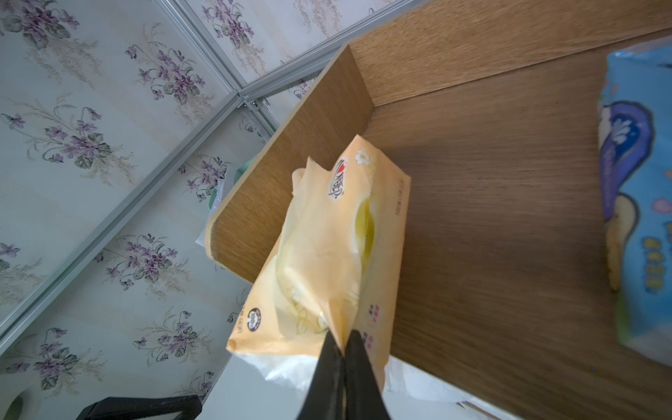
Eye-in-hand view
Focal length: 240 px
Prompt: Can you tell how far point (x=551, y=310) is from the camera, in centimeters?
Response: 10.6 cm

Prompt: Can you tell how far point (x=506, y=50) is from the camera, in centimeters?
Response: 20.9 cm

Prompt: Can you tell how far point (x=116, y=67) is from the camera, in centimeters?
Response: 46.1 cm

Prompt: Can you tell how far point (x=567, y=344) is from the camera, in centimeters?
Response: 9.8 cm

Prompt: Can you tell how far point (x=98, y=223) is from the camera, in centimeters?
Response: 46.4 cm

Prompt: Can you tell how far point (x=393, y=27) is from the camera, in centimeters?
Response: 23.5 cm

